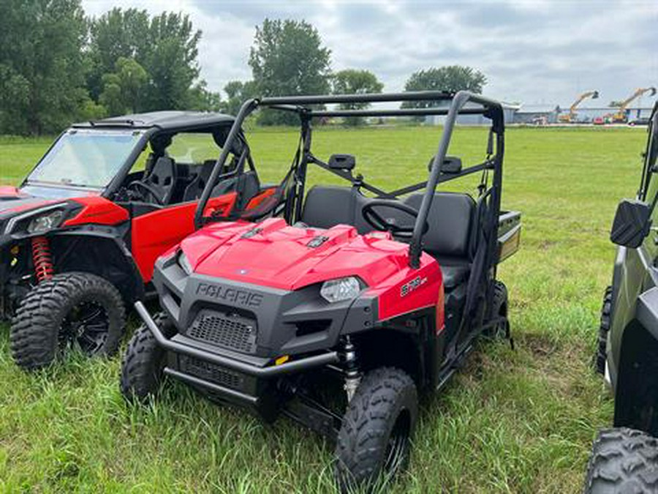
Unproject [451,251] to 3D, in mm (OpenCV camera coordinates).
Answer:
(774, 28, 3674)

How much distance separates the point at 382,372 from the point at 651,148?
8.05 feet

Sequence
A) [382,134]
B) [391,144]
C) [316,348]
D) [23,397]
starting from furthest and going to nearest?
[391,144]
[382,134]
[23,397]
[316,348]

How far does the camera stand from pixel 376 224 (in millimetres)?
3361

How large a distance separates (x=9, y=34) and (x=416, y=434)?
1660 inches

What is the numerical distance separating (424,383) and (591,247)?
614 cm

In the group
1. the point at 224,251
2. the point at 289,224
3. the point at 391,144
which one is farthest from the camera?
the point at 391,144

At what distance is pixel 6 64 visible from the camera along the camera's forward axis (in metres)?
36.8

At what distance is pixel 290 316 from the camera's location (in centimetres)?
232

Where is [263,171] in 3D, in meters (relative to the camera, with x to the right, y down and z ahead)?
(-1.83, -2.11, 16.27)

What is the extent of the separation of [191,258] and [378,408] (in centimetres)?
111

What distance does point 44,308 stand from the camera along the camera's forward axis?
359 cm

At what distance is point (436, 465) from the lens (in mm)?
2684

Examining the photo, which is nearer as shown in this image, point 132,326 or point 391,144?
point 132,326

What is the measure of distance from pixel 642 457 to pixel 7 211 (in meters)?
3.85

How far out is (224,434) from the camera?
289cm

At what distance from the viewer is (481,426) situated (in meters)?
3.00

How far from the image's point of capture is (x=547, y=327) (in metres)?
4.45

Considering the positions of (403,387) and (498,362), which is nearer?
(403,387)

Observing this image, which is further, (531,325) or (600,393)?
(531,325)

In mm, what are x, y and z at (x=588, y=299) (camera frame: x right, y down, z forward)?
(2365, 480, 5301)

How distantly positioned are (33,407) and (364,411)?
1.95m

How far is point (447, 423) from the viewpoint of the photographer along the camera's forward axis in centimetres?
301
